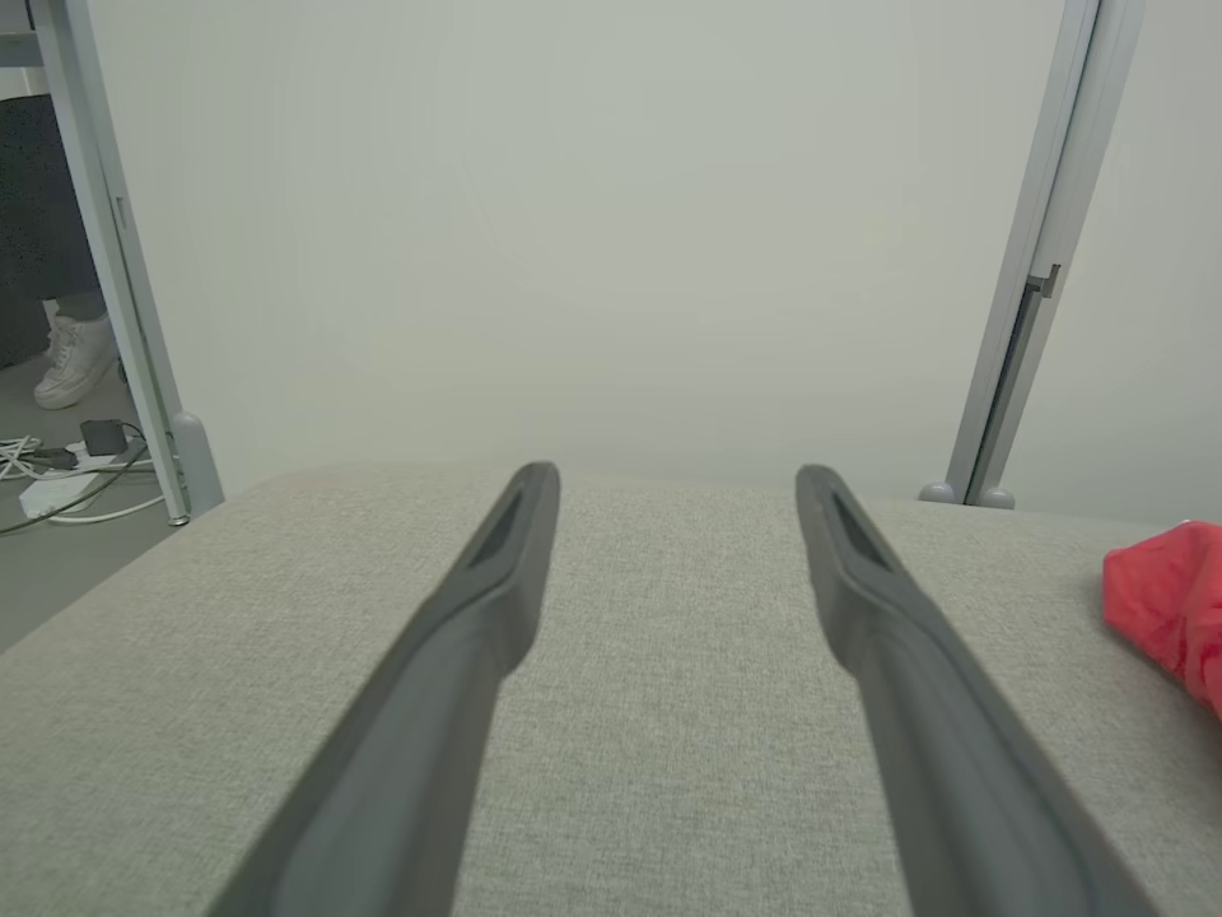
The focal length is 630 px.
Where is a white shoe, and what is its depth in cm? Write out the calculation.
Location: (83, 352)
Edges: (76, 320), (76, 401)
Apparent size = 401 - 320 = 81 px
Actual size ≈ 19.5 cm
Distance from the camera = focal length × actual size / apparent size = 630 × 19.5 / 81 = 151.7 cm
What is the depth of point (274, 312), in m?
0.743
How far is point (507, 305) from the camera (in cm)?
71.3
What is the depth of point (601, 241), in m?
0.675
